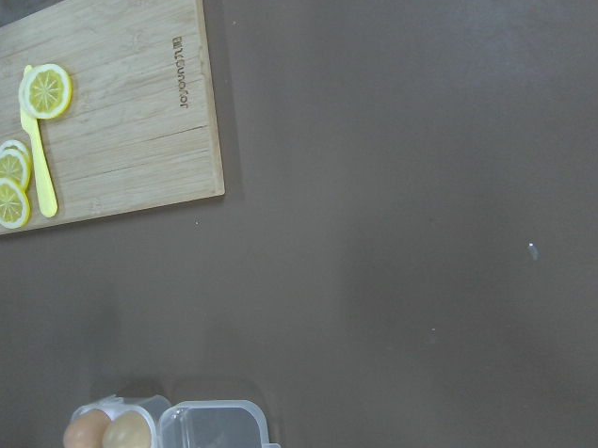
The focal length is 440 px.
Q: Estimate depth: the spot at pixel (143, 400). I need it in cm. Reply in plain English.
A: The estimated depth of the spot at pixel (143, 400) from the camera is 43.3 cm.
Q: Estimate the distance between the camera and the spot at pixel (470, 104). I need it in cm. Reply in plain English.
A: The distance between the lens and the spot at pixel (470, 104) is 34.1 cm.
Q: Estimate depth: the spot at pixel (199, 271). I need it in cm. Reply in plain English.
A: Measured from the camera, the spot at pixel (199, 271) is 42.7 cm away.
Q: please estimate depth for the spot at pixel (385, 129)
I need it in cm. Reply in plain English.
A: In this image, the depth of the spot at pixel (385, 129) is roughly 36.4 cm.
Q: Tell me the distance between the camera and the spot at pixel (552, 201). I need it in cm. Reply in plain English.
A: The camera depth at the spot at pixel (552, 201) is 32.0 cm.
